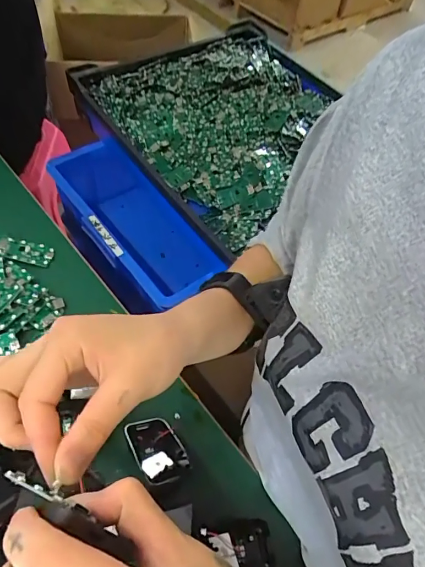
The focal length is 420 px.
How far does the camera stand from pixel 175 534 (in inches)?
7.68

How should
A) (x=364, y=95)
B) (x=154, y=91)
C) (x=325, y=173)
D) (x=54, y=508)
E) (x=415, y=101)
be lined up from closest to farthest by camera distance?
(x=54, y=508)
(x=415, y=101)
(x=364, y=95)
(x=325, y=173)
(x=154, y=91)

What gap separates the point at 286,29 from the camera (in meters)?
2.321

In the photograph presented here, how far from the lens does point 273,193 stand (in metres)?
0.716

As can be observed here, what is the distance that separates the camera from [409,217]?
21.8 centimetres

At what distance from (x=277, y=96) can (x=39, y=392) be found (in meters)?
0.825

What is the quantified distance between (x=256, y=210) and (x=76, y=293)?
336mm

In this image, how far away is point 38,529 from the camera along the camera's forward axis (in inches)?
6.29

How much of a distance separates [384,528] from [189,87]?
835 millimetres

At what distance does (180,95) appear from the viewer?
849 mm

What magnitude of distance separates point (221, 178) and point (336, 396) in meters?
0.575

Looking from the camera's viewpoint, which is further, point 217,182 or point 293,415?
point 217,182

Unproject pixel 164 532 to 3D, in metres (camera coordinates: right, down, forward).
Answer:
(-0.022, 0.115, 0.194)

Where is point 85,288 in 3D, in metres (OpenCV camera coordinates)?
(-0.150, 0.006, 0.499)

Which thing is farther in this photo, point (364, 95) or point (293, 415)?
point (293, 415)

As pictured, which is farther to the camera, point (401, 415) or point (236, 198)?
point (236, 198)

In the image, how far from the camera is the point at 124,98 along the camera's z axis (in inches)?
31.73

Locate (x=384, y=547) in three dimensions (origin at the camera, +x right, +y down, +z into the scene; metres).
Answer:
(0.089, 0.137, 0.218)

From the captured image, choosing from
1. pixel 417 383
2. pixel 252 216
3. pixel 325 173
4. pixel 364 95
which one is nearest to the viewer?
pixel 417 383

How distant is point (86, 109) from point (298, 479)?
717 mm

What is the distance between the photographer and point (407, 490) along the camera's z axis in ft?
0.688

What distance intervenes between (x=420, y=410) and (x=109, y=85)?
0.803 meters

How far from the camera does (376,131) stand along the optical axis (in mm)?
246
